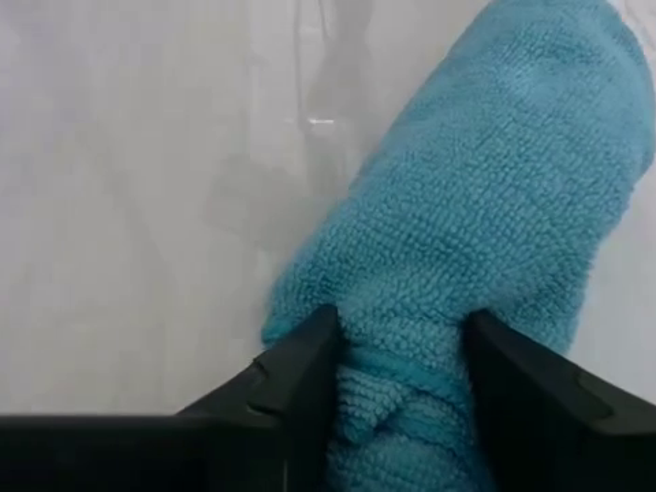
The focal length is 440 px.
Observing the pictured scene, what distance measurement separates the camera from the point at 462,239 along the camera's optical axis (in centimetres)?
9.6

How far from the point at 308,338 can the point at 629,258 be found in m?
0.120

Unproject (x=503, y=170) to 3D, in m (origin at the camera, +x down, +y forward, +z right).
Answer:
(-0.018, 0.102, 0.042)

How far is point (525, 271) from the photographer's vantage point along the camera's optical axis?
0.320ft

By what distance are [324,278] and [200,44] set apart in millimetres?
108

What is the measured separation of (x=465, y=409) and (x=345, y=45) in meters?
0.135

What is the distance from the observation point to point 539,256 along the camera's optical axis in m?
0.098

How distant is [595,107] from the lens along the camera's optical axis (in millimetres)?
113

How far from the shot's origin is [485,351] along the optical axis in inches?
3.40

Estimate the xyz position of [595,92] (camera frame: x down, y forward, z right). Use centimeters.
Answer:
(-4.2, 11.5, 7.3)

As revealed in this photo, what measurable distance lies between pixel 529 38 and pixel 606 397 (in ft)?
0.330

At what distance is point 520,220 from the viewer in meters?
0.098

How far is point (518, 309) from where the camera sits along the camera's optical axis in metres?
0.098

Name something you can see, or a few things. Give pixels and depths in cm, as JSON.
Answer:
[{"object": "cloth", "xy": [496, 220], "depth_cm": 9.8}]

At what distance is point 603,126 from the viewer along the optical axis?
112 millimetres

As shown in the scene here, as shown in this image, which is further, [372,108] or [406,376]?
[372,108]

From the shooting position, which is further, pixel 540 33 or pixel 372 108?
pixel 372 108

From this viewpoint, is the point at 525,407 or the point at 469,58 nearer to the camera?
the point at 525,407
